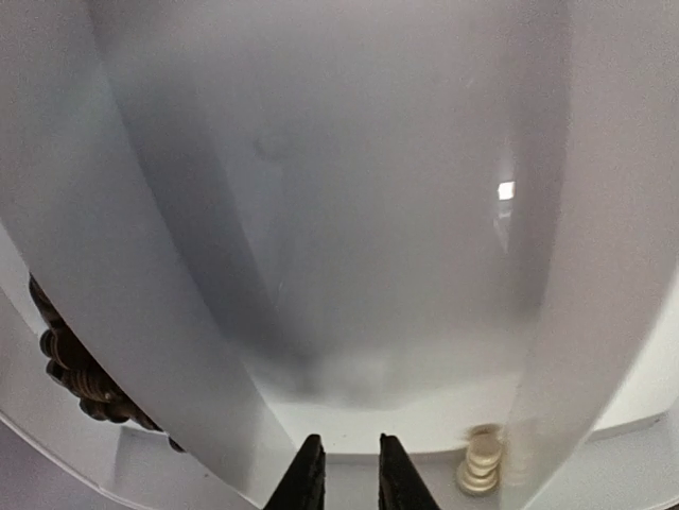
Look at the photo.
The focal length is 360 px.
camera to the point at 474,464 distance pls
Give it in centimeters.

10.2 centimeters

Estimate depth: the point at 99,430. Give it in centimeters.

13.1 centimeters

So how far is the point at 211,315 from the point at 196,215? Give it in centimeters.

2.9 centimeters

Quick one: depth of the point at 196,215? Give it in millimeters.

67 millimeters

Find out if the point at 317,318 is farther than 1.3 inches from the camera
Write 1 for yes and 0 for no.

1

